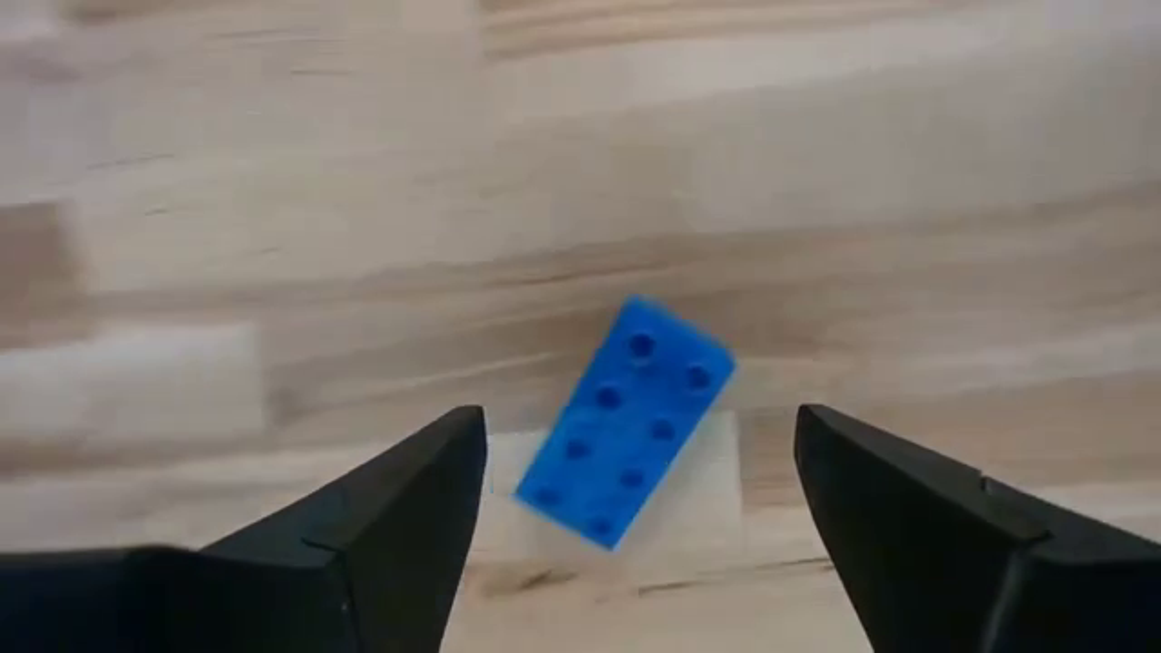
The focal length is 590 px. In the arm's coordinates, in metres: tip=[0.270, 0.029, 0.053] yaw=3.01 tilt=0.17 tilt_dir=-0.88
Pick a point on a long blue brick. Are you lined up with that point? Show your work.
Long blue brick: pixel (624, 421)
Spot straight below the gripper: (657, 349)
Offset right in the image ~ -0.007 m
Offset up in the image ~ -0.020 m
Image right, in the arm's axes = (cos(yaw), sin(yaw)) = (cos(3.01), sin(3.01)) = (-0.991, 0.131)
Image up, in the arm's axes = (-sin(yaw), cos(yaw)) = (-0.131, -0.991)
Move = offset right * image right + offset up * image up = -0.007 * (-0.991, 0.131) + (-0.020) * (-0.131, -0.991) = (0.010, 0.019) m
Goal = tip + move = (0.270, 0.029) + (0.010, 0.019) = (0.280, 0.048) m
Length of the move = sqrt(0.010**2 + 0.019**2) = 0.021 m
Lined up (within 0.02 m)? 0.021 >= 0.02, so no
